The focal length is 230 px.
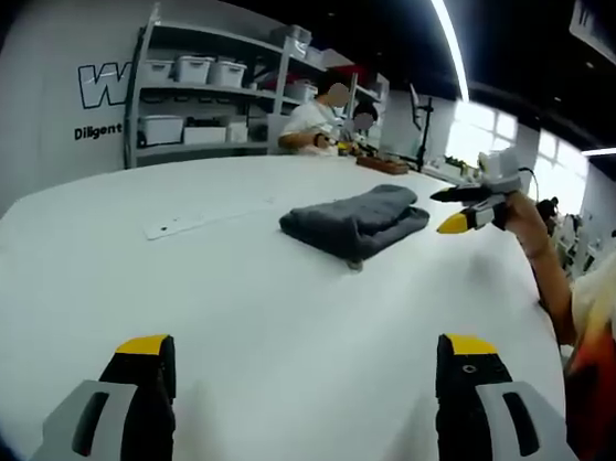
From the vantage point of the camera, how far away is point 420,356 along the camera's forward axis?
17.1 cm

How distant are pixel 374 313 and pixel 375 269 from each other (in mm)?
87

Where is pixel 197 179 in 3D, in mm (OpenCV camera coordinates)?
(-298, -140, 573)

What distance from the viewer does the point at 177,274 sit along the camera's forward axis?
0.23m

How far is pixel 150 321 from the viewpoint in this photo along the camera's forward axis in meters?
0.16

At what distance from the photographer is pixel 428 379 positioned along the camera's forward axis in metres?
0.15

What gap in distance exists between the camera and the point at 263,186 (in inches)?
22.77

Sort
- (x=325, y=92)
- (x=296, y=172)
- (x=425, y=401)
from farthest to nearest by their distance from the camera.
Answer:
1. (x=325, y=92)
2. (x=296, y=172)
3. (x=425, y=401)

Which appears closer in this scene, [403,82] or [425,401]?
[425,401]

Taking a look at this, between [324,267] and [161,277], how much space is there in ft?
0.63

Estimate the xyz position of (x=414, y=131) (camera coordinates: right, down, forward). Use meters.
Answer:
(2.437, -2.270, 4.642)

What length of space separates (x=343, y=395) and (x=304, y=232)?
0.23 meters

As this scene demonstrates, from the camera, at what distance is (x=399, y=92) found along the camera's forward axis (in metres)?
4.59

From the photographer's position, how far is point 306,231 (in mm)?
330

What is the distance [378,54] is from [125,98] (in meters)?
4.09

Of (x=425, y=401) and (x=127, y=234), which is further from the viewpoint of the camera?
(x=127, y=234)

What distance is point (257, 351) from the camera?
6.38 inches

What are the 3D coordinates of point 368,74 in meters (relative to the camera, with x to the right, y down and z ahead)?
(1.244, -3.221, 3.944)

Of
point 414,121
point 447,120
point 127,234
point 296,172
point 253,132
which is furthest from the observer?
point 447,120

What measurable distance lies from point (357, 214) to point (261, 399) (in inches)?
10.87

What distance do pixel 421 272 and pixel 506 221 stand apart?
198 millimetres

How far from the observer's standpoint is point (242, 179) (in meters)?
0.62

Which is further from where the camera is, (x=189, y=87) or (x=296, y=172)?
(x=189, y=87)
